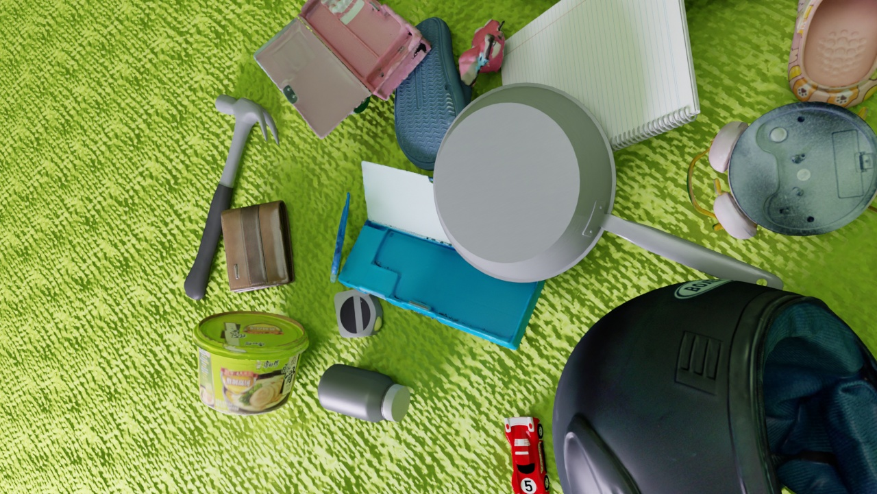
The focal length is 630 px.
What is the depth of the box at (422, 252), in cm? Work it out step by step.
Edge pixels: (341, 213), (541, 290)
Physical size ~ 25.2 cm
Size in pixels = sqrt((541 - 341)**2 + (290 - 213)**2) = 214 px
Distance = focal length * physical size / size in pixels = 630 * 25.2 / 214 = 74.2 cm
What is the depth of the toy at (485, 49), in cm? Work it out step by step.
Edge pixels: (503, 21), (464, 84)
Physical size ~ 8.6 cm
Size in pixels = sqrt((503 - 464)**2 + (84 - 21)**2) = 74 px
Distance = focal length * physical size / size in pixels = 630 * 8.6 / 74 = 73.2 cm
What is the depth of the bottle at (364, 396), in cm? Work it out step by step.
Edge pixels: (320, 380), (409, 406)
Physical size ~ 11.4 cm
Size in pixels = sqrt((409 - 320)**2 + (406 - 380)**2) = 93 px
Distance = focal length * physical size / size in pixels = 630 * 11.4 / 93 = 77.2 cm
